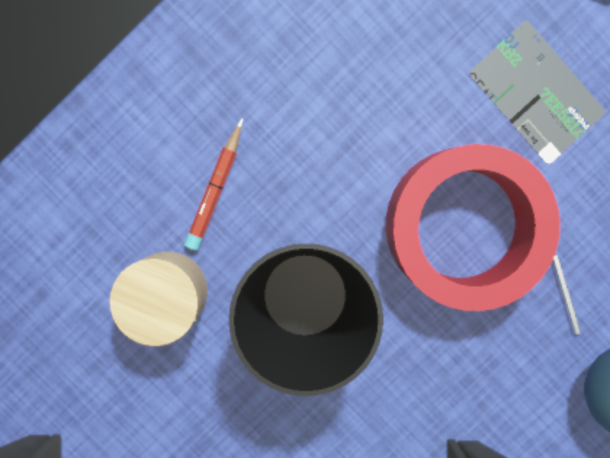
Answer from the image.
The estimated distance from the cup near <305, 319> to the cylinder near <159, 298> is 0.110 meters.
In this image, the depth of the cup near <305, 319> is roughly 0.542 meters.
The pencil near <212, 191> appears at a camera distance of 0.531 meters.
The camera depth at the cylinder near <159, 298> is 0.489 meters.
From the camera's viewpoint, the closer of pixel <7, 134> and pixel <129, 356> is pixel <129, 356>.
The straight-line distance between pixel <228, 365> and the pencil near <212, 191> is 0.126 meters.
Pixel <533, 281> has a depth from the camera of 0.498 meters.
